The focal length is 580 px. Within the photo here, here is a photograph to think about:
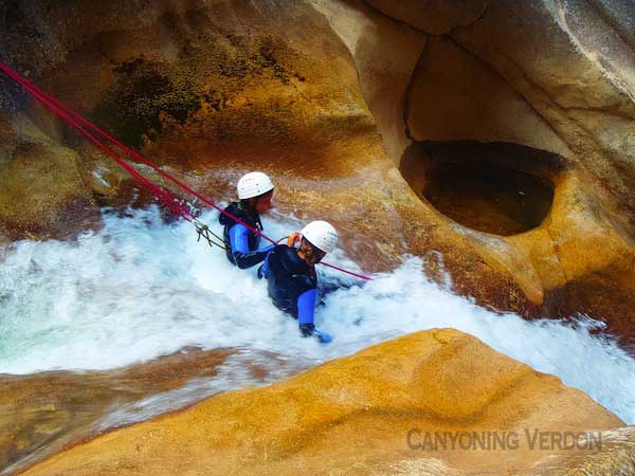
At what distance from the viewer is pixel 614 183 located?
6.13m

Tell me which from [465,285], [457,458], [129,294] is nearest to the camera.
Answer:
[457,458]

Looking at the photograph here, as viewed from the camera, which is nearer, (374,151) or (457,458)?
(457,458)

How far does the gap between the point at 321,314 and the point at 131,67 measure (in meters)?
2.87

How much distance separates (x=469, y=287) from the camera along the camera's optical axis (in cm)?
482

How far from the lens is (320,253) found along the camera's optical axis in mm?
3961

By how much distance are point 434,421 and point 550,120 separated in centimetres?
475

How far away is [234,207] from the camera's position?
441cm

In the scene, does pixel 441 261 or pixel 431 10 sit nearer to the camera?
pixel 441 261

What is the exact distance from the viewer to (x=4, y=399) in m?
2.68

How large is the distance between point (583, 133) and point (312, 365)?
14.0ft

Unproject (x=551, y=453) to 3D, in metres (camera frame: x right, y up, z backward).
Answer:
(0.93, -0.85, -2.29)

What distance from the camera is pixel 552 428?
2518mm

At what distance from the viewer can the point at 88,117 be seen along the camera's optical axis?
5.16 m

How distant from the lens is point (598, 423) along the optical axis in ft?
8.46

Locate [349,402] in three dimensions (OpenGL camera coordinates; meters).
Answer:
(0.14, -0.70, -2.46)

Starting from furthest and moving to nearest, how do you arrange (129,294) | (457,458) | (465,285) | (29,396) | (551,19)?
(551,19), (465,285), (129,294), (29,396), (457,458)

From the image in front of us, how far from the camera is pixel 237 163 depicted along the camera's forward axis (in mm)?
5703

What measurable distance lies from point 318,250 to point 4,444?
2.16 meters

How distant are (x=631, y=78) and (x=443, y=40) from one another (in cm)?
196

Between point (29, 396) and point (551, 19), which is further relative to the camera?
point (551, 19)

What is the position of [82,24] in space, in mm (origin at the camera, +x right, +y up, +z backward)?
(-1992, 1804, -4902)

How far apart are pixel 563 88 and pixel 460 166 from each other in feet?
5.64
